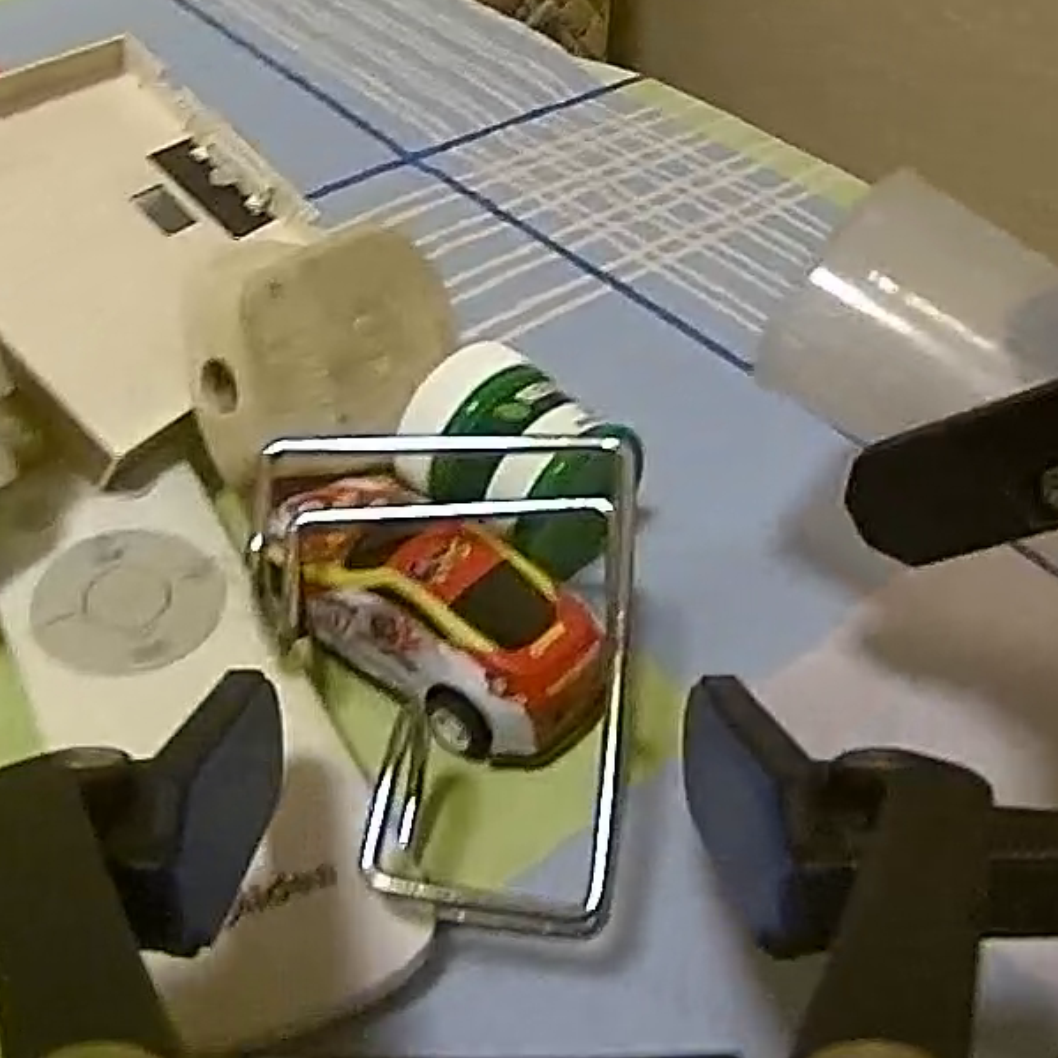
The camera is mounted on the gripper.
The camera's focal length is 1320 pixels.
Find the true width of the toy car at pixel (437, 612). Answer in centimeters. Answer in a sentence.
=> The toy car at pixel (437, 612) is roughly 2.9 centimeters across.
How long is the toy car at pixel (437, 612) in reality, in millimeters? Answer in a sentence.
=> Measured along its longest side, the toy car at pixel (437, 612) is about 50 millimeters.
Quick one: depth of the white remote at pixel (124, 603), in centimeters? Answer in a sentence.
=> The white remote at pixel (124, 603) lies at roughly 20.0 centimeters from the camera.
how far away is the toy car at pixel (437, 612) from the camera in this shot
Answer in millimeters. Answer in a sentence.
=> The depth of the toy car at pixel (437, 612) is 196 millimeters.
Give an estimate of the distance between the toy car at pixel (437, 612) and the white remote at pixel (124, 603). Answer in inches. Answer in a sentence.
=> A straight line from the toy car at pixel (437, 612) to the white remote at pixel (124, 603) would be 2.0 inches long.
